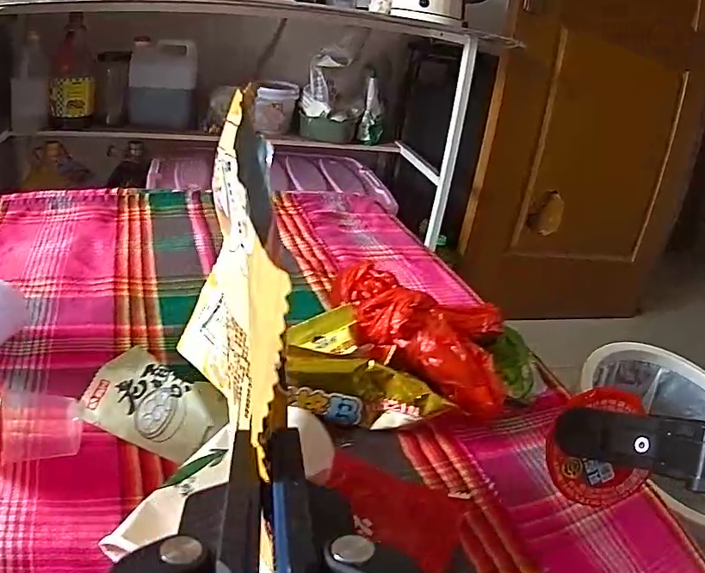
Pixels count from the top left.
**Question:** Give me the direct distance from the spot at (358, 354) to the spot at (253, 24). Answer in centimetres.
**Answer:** Around 121.2 centimetres.

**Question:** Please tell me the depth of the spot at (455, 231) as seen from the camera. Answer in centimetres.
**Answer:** Around 130.5 centimetres.

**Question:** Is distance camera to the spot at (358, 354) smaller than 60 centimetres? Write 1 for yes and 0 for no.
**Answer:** 1

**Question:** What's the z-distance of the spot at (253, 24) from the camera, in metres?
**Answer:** Around 1.236 metres.

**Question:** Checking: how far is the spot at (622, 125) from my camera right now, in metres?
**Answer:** Around 1.236 metres.

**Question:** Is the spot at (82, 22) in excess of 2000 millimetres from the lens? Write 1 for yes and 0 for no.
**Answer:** 0

